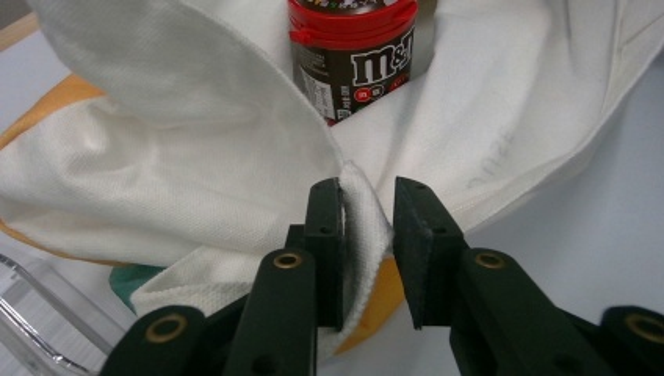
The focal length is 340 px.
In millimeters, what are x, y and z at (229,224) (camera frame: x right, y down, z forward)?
(-31, 11, 104)

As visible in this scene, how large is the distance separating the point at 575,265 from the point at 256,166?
14.3 centimetres

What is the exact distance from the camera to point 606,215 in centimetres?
15.9

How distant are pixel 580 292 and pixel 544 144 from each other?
0.067 metres

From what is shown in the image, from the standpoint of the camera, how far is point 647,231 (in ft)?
0.503

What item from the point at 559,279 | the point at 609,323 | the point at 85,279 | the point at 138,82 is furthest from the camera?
the point at 85,279

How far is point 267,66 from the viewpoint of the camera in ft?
0.310

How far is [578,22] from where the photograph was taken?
0.193 meters

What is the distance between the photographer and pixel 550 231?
15.8cm

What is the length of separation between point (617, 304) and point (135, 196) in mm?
185

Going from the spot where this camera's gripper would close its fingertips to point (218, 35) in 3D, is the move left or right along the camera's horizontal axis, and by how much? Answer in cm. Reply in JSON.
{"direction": "left", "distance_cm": 4.0}

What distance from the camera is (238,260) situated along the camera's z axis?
0.353 ft

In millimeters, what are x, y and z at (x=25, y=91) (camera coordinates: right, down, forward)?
(-238, -75, 262)

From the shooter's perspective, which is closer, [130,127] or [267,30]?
[130,127]

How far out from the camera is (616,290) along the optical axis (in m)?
0.142

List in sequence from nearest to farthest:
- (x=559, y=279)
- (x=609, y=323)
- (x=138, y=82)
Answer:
(x=609, y=323) < (x=138, y=82) < (x=559, y=279)

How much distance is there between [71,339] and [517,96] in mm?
241

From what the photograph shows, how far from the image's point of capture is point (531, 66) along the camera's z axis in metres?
0.176

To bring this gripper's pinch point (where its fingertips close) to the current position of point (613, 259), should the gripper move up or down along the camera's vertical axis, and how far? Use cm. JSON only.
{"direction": "down", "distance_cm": 2.4}

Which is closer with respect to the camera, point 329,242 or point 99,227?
point 329,242

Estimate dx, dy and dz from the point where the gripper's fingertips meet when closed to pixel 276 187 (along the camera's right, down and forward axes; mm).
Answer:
(-29, -8, 5)

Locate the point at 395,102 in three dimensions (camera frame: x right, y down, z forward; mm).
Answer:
(33, -45, 177)

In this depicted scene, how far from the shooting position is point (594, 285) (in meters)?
0.144

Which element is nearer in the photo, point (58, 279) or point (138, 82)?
point (138, 82)

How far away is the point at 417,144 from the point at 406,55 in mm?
51

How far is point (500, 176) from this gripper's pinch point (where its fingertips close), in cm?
7.7

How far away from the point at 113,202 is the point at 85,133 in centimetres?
2.2
